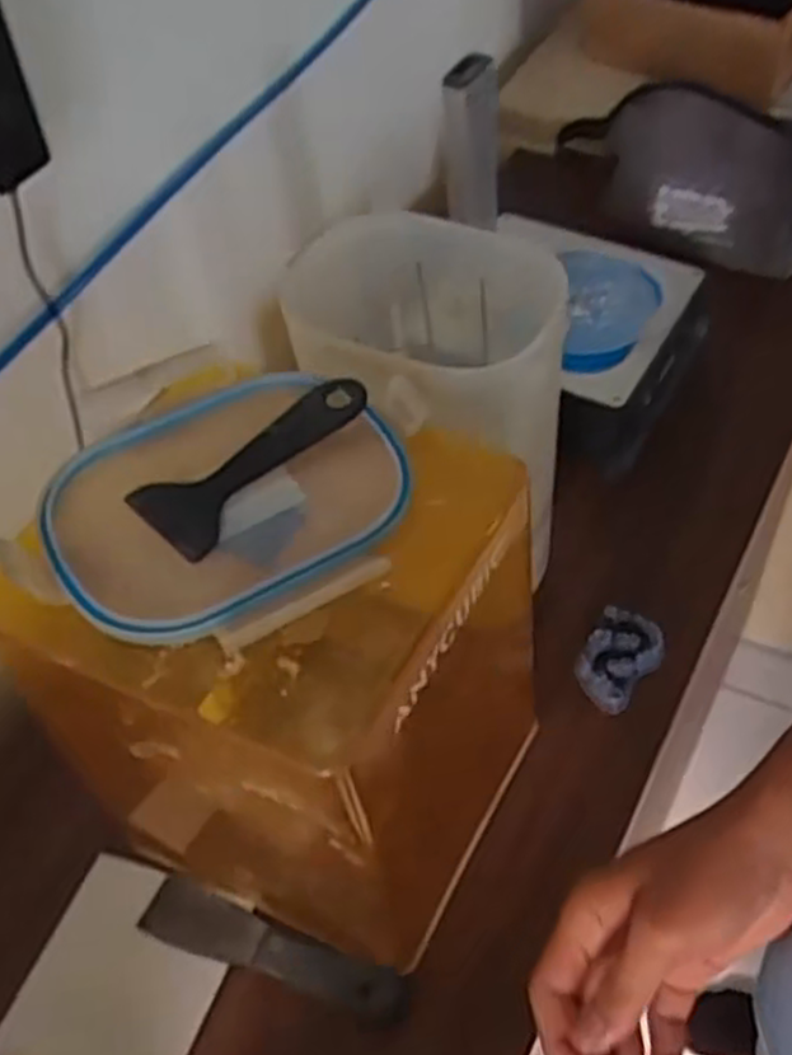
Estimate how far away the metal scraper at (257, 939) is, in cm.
64.9
